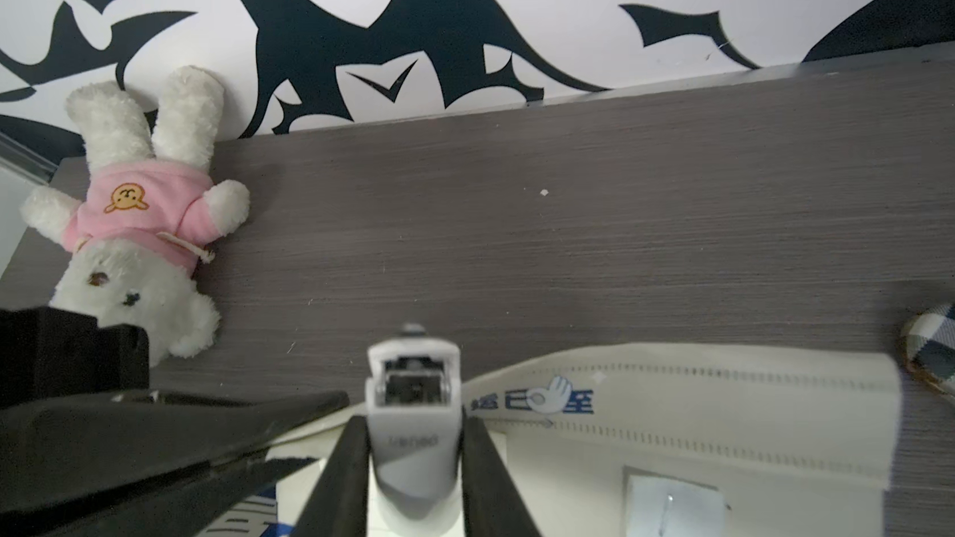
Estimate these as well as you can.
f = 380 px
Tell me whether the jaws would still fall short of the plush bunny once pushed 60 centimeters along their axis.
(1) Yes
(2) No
2
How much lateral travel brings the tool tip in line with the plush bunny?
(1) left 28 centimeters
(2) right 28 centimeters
1
